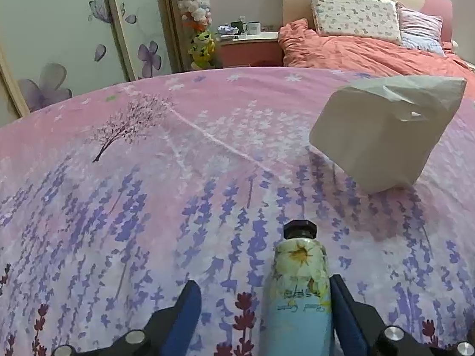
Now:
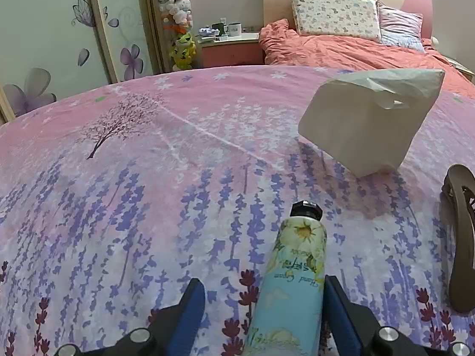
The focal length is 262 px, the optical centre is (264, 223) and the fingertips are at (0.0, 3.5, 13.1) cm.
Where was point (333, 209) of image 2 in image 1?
[341, 229]
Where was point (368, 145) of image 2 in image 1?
[381, 159]
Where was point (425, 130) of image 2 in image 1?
[443, 141]
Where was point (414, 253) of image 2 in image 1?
[424, 280]
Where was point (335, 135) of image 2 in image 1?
[348, 147]
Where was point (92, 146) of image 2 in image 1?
[98, 149]
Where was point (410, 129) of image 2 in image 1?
[427, 142]
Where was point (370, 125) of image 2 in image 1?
[385, 137]
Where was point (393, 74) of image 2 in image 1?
[411, 82]
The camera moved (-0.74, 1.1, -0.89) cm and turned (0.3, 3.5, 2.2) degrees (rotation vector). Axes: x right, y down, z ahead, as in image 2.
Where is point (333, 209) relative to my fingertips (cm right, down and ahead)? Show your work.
Match in image 1: (341, 229)
Lens distortion: small
Corrected for the turn = (341, 229) rotated by (-0.3, -3.5, -2.2) degrees = (324, 228)
Shift in y = 228 - 209 = 19 px
Pixels from centre = 228 - 223 = 5 px
Depth = (focal length * move down - pixels from centre * move ahead) / shift = (262 * 1.1 - 5 * (-0.89)) / 19 = (288.2 - (-4.45)) / 19 = 292.65 / 19 = 15.4 cm
Right of the camera = (x - centre x) * depth / focal length = (333 - 264) * 15.4 / 262 = 4.1 cm
Down from the camera = (y - centre y) * depth / focal length = (209 - 223) * 15.4 / 262 = -0.8 cm
Offset = (right, down, depth) - fingertips = (4.1, -0.8, 15.4) - (0.0, 3.5, 13.1) = (4.1, -4.3, 2.3) cm
Is that point where the fingertips would close? no
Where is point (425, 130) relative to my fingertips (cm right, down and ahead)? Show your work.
Match in image 1: (443, 141)
Lens distortion: too large to triangulate
Depth by eye ~ 22.7 cm
Right of the camera ~ 17.0 cm
Down from the camera ~ -9.9 cm
Offset = (right, down, depth) - fingertips = (17.0, -9.9, 22.7) - (0.0, 3.5, 13.1) = (17.0, -13.4, 9.6) cm
Is that point where the fingertips would close? no
